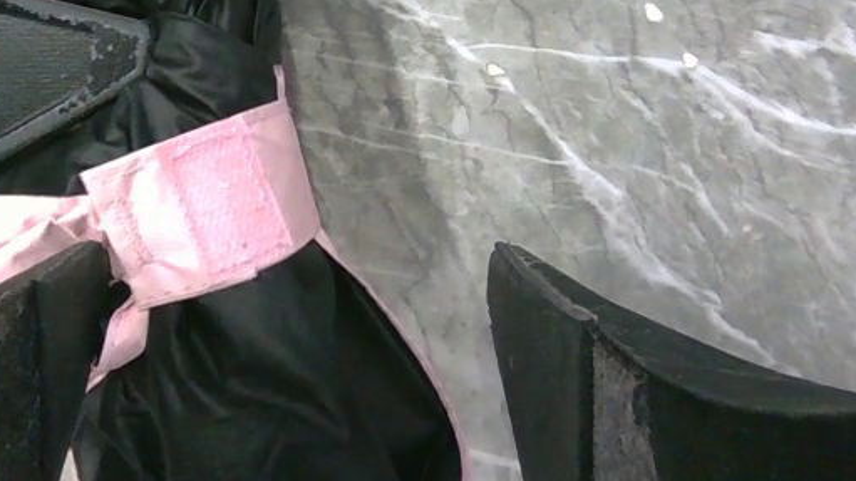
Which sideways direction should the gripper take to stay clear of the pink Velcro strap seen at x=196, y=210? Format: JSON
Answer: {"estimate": "right"}
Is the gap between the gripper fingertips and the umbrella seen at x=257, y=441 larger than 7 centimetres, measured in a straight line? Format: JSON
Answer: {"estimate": false}
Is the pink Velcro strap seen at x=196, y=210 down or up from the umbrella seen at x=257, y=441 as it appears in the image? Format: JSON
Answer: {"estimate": "up"}
